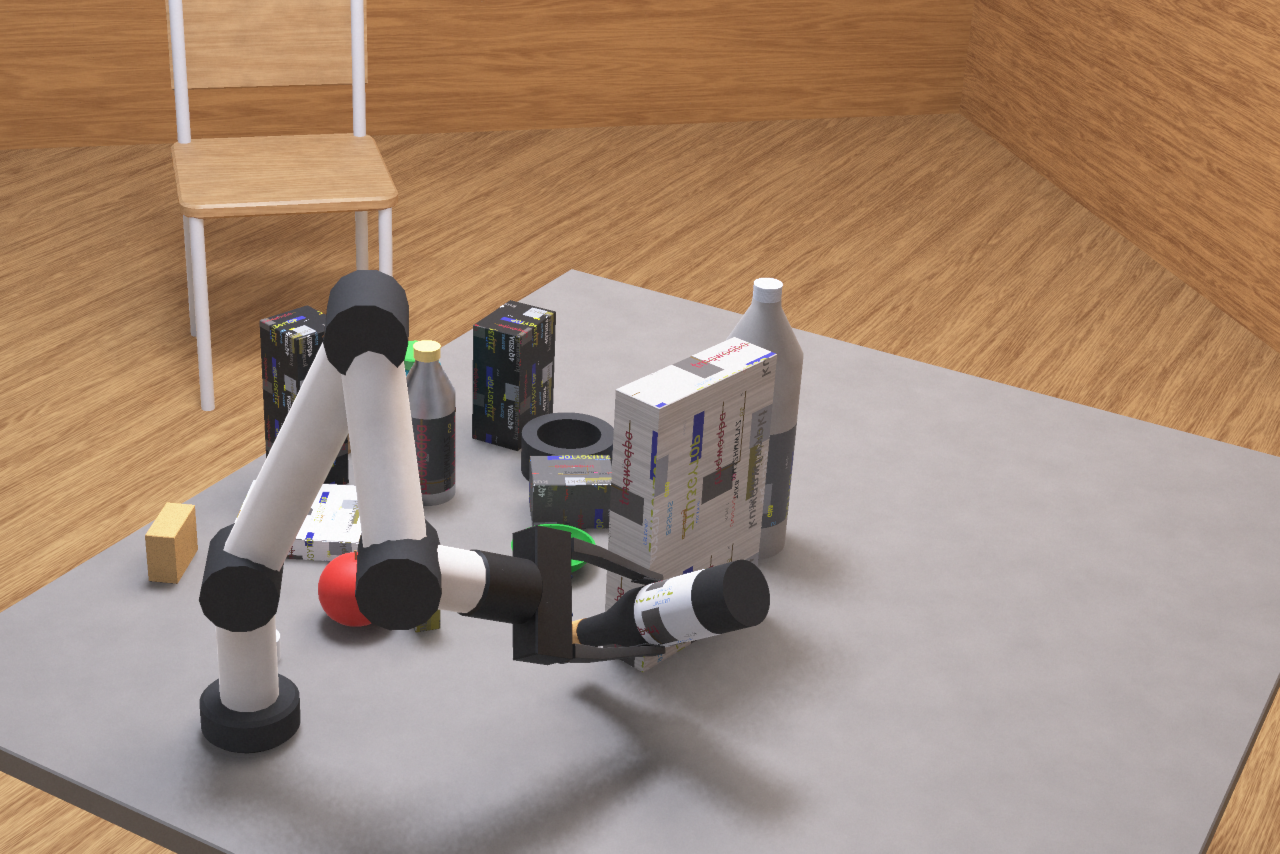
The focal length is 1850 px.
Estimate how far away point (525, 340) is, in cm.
217.5
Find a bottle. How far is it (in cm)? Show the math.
Pixel: (681, 608)
Opposite edges: (662, 581), (677, 643)
Apparent size = sqrt((677 - 662)^2 + (643 - 581)^2) = 64 px
True size: about 5.8 cm
Distance = focal length * true size / apparent size = 1850 * 5.8 / 64 = 167.7 cm
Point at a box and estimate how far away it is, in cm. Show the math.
Pixel: (512, 372)
Opposite edges: (512, 449), (514, 301)
Apparent size = sqrt((514 - 512)^2 + (449 - 301)^2) = 148 px
True size: about 17.8 cm
Distance = focal length * true size / apparent size = 1850 * 17.8 / 148 = 222.5 cm
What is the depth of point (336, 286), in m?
1.563
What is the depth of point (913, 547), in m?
2.076
